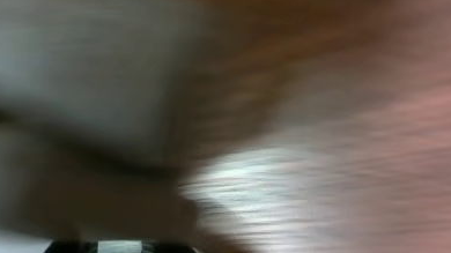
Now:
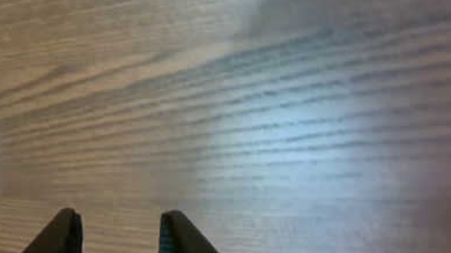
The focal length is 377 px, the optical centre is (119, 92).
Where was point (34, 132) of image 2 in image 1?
out of view
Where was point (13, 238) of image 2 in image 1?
out of view
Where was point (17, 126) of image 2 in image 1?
out of view
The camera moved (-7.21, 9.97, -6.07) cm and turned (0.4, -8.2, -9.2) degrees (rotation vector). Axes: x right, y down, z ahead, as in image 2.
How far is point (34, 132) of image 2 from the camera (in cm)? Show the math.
Match in image 1: out of view, so can't triangulate
Depth ≈ 29.5 cm
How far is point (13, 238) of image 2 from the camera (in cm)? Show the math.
Match in image 1: out of view, so can't triangulate
Depth ≈ 37.6 cm
